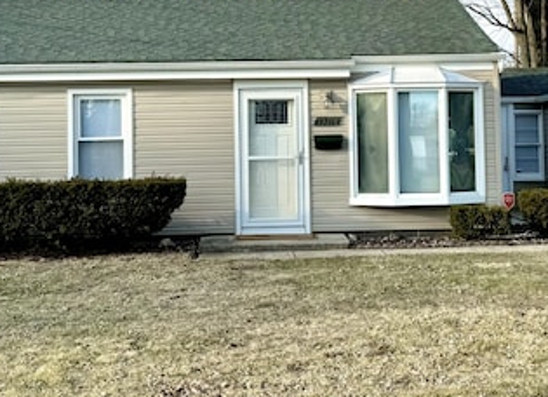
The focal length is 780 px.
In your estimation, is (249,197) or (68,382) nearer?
(68,382)

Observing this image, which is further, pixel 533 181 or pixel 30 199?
pixel 533 181

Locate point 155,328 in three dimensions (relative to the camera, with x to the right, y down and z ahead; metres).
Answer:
(-0.97, 1.05, 6.54)

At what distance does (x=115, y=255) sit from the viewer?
1088 cm

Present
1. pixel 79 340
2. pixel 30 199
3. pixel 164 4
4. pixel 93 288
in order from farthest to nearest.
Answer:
1. pixel 164 4
2. pixel 30 199
3. pixel 93 288
4. pixel 79 340

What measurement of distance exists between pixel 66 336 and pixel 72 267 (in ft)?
12.3

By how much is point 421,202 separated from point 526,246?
5.31 feet

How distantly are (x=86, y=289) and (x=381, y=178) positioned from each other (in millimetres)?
5113

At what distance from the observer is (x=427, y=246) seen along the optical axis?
1109 centimetres

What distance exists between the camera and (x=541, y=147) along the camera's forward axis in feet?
56.1

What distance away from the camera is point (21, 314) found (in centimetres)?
725

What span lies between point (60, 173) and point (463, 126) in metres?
6.13

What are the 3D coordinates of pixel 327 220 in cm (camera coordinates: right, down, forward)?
(83, 32, 1205)

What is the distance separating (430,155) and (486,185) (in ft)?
3.30

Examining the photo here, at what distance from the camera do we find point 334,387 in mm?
4873

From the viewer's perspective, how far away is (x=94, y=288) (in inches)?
335

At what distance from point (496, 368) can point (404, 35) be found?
27.4ft

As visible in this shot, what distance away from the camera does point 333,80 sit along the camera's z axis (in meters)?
11.9

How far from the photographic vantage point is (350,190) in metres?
12.0

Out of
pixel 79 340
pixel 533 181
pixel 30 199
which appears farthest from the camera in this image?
pixel 533 181

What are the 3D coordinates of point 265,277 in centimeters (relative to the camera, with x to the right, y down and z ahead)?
(-10, 87, 881)

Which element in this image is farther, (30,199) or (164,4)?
(164,4)

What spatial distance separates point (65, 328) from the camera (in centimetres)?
663
